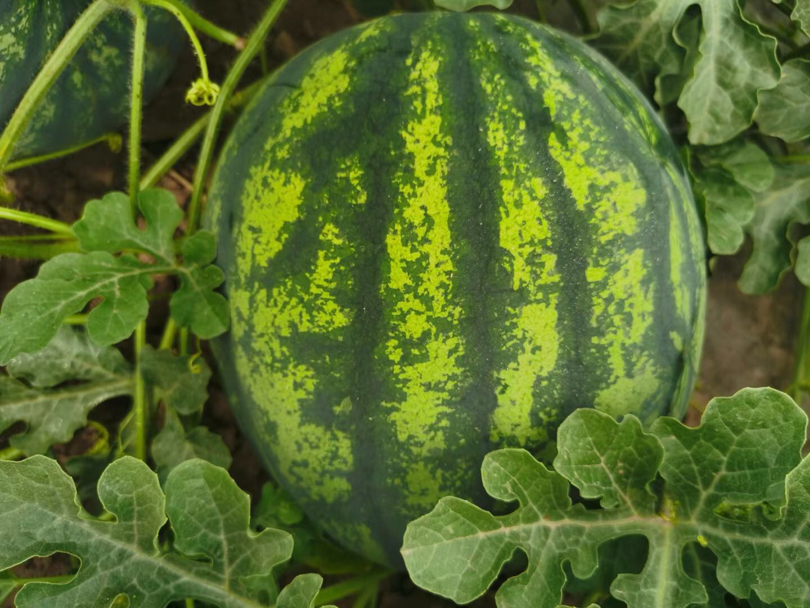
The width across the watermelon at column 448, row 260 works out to 24.1cm.
